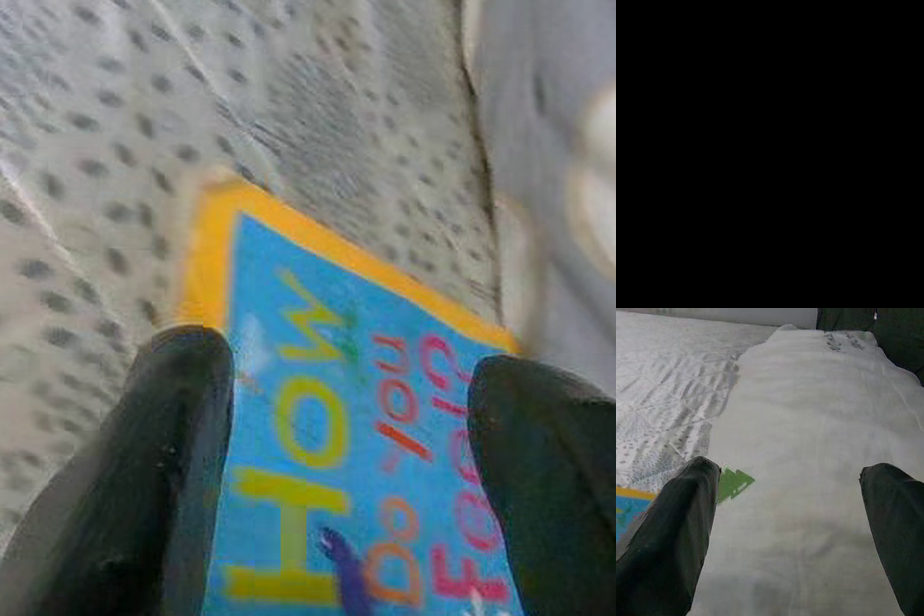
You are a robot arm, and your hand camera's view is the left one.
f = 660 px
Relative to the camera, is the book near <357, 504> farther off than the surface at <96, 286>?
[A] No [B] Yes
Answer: [B]
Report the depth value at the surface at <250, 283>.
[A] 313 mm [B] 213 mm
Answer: [B]
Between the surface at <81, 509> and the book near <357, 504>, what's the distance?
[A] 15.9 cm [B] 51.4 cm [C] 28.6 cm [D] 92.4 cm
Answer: [A]
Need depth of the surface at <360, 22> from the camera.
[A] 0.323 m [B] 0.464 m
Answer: [A]
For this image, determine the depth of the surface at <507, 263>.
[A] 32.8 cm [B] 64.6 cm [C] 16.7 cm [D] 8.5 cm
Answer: [A]
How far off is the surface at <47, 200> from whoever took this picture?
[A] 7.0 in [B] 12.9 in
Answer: [A]
